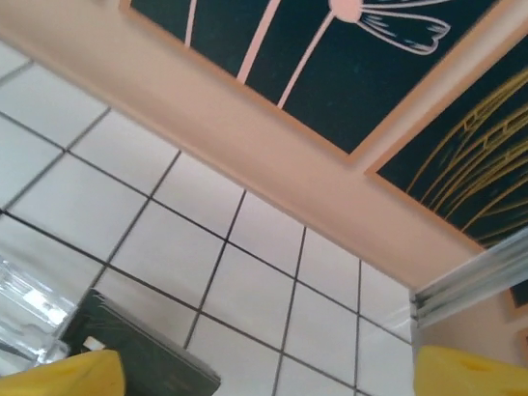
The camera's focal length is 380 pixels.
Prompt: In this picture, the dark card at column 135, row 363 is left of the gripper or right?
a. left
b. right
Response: a

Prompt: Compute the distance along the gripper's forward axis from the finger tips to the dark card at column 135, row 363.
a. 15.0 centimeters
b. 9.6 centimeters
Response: b

